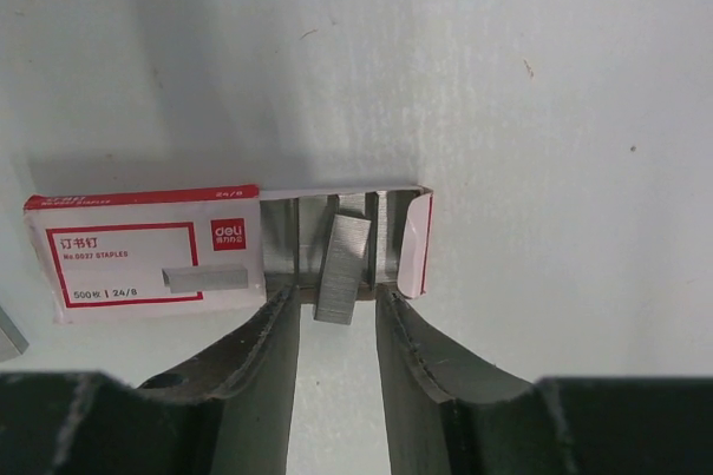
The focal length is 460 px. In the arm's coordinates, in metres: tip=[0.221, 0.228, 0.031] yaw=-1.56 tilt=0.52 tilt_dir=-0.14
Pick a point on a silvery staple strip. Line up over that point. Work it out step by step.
Silvery staple strip: at (342, 266)
Spot straight below the gripper: (335, 290)
Gap right in the picture ≈ 0.003 m
Gap up in the picture ≈ 0.008 m
Picture right, in the arm's axes = (cos(yaw), sin(yaw)) = (cos(-1.56), sin(-1.56)) = (0.011, -1.000)
Picture up, in the arm's axes = (-sin(yaw), cos(yaw)) = (1.000, 0.011)
Move = gap right * picture right + gap up * picture up = 0.003 * (0.011, -1.000) + 0.008 * (1.000, 0.011) = (0.008, -0.003) m
New position = tip + move = (0.221, 0.228) + (0.008, -0.003) = (0.229, 0.225) m
Length of the move = sqrt(0.008^2 + (-0.003)^2) = 0.009 m
Lined up already (within 0.02 m)? 0.009 < 0.02, so yes
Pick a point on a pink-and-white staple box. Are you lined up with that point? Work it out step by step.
Pink-and-white staple box: at (146, 261)
Spot straight below the gripper: (335, 290)
Gap right in the picture ≈ -0.058 m
Gap up in the picture ≈ 0.015 m
Picture right, in the arm's axes = (cos(yaw), sin(yaw)) = (cos(-1.56), sin(-1.56)) = (0.011, -1.000)
Picture up, in the arm's axes = (-sin(yaw), cos(yaw)) = (1.000, 0.011)
Move = gap right * picture right + gap up * picture up = -0.058 * (0.011, -1.000) + 0.015 * (1.000, 0.011) = (0.014, 0.058) m
New position = tip + move = (0.221, 0.228) + (0.014, 0.058) = (0.235, 0.286) m
Length of the move = sqrt(0.014^2 + 0.058^2) = 0.060 m
Lined up (within 0.02 m)? 0.060 >= 0.02, so no
